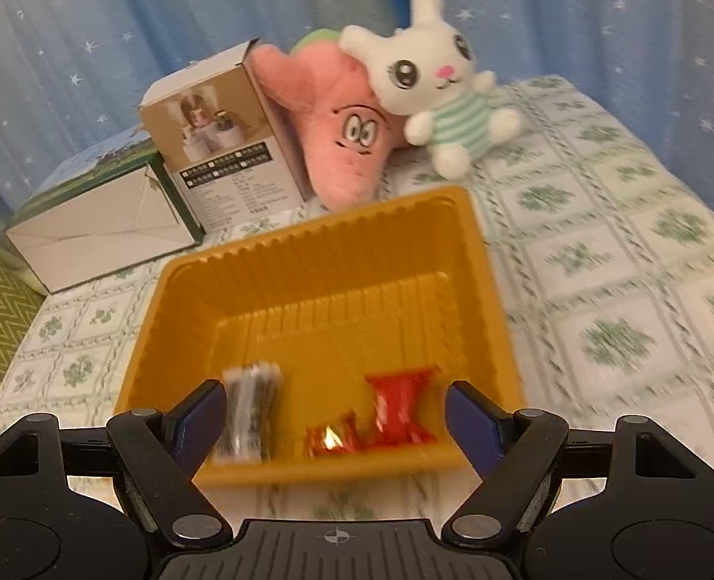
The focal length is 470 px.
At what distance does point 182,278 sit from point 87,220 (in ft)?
0.726

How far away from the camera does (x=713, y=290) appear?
0.927 feet

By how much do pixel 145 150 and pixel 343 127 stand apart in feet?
0.770

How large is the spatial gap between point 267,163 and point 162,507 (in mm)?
476

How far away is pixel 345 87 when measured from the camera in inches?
18.23

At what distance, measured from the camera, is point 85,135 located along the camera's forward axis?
2.816ft

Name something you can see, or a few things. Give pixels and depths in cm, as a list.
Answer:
- yellow plastic tray (325, 227): 36.6 cm
- small red candy (328, 438): 29.0 cm
- brown product box (223, 141): 47.7 cm
- white-and-green carton (102, 217): 50.9 cm
- red wrapped snack (401, 405): 28.0 cm
- pink plush (338, 122): 47.5 cm

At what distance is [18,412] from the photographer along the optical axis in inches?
16.72

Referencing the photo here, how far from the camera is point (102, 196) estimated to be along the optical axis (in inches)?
19.34

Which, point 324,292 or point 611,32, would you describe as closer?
point 324,292

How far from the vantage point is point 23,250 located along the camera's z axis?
1.745 feet

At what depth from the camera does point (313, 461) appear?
0.236 meters

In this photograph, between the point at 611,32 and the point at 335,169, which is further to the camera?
the point at 611,32

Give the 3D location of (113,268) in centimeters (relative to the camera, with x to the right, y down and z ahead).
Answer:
(-31.5, -2.6, 55.9)

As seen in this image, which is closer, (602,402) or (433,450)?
(433,450)

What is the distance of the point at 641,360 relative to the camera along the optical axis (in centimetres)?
27.4

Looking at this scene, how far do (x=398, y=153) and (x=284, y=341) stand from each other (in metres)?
0.277

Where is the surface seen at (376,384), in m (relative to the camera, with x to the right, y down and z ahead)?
(0.013, 0.060, 0.300)
